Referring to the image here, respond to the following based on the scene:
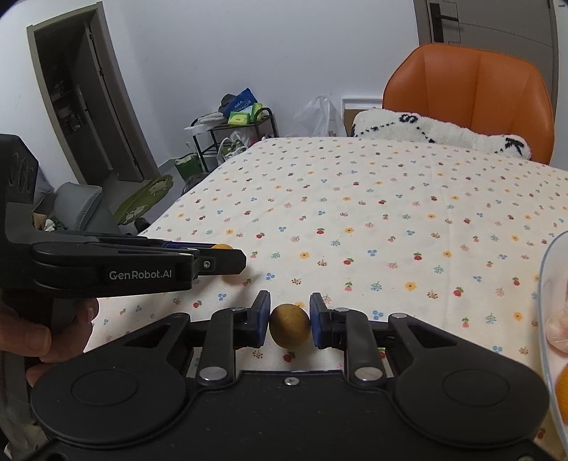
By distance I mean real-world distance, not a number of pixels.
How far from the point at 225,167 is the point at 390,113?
18.07 inches

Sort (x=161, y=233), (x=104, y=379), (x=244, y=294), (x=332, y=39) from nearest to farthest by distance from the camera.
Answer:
(x=104, y=379) < (x=244, y=294) < (x=161, y=233) < (x=332, y=39)

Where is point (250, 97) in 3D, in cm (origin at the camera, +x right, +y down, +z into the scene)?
(-28.6, -94.6, 164.7)

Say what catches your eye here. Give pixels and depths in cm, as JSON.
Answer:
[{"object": "brownish-yellow round fruit", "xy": [289, 325], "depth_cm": 11.9}]

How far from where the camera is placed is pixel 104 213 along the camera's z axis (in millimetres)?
1205

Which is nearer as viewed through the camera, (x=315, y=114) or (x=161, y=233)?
(x=161, y=233)

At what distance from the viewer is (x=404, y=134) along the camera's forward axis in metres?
0.556

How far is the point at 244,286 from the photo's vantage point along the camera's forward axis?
20.4 centimetres

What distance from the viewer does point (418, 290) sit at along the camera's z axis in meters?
0.169

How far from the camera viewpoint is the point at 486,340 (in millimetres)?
125

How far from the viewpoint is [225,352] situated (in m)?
0.065

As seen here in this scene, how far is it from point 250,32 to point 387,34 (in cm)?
86.9

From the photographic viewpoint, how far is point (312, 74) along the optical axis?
1428mm

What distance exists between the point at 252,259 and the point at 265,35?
5.612ft

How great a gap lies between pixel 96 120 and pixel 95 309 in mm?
3206

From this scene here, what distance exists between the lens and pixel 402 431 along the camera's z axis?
3.7cm

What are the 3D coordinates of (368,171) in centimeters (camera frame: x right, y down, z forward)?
(9.2, -7.5, 30.4)

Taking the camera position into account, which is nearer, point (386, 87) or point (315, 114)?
point (386, 87)
